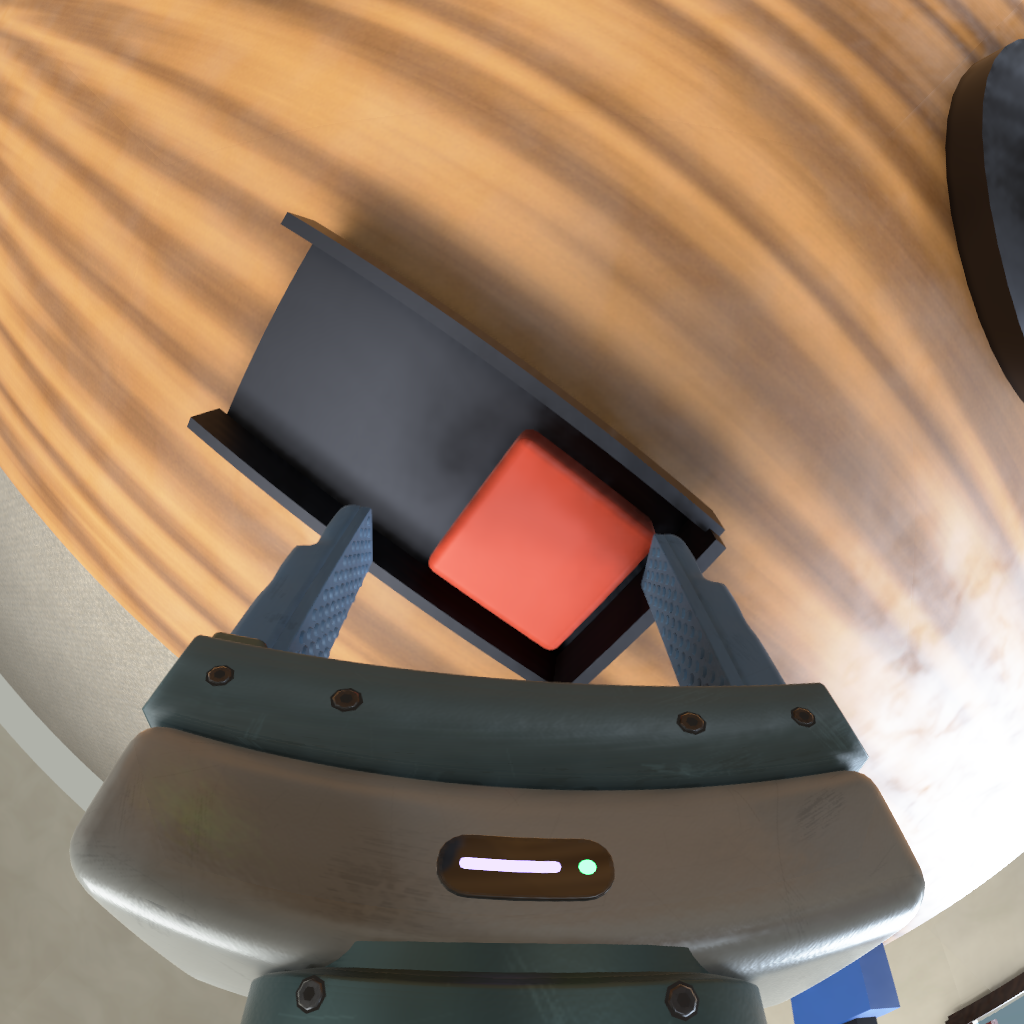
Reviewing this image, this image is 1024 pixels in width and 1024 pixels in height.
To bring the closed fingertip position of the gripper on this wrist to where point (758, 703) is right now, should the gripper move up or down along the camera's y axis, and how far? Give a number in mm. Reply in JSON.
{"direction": "down", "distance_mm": 20}

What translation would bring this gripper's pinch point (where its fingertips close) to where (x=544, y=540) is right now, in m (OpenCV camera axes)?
(0.011, -0.002, 0.011)

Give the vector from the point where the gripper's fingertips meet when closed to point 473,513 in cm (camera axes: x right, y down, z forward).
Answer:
(-1.3, -1.1, 1.2)

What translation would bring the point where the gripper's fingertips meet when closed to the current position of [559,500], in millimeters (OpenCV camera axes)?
(16, -15, 5)

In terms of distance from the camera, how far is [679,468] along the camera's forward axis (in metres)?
0.196

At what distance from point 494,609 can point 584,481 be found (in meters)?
0.058

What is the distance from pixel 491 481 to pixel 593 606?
5.8 centimetres

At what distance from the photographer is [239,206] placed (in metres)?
0.179

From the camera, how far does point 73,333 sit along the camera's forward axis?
21.1 cm

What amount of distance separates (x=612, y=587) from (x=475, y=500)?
0.057 meters

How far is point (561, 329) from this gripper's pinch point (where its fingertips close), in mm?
85

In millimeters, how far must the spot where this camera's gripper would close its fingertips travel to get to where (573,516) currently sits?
24

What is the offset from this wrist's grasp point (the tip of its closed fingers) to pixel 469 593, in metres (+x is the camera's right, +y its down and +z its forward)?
(-0.015, 0.018, 0.023)

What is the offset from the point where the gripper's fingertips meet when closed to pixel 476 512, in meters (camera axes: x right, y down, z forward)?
(-0.012, -0.011, 0.011)

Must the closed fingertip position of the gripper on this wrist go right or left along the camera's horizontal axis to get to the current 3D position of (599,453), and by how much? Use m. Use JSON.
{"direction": "right", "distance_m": 0.032}

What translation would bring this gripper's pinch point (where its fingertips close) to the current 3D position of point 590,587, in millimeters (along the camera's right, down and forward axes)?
(28, 15, 15)

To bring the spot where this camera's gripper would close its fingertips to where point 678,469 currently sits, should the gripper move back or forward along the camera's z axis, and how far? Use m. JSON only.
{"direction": "forward", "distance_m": 0.033}

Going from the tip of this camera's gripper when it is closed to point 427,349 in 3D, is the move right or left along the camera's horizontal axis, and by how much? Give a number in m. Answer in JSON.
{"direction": "left", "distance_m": 0.031}

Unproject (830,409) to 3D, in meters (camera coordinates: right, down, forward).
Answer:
(0.130, -0.042, 0.178)

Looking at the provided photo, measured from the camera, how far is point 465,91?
0.504ft
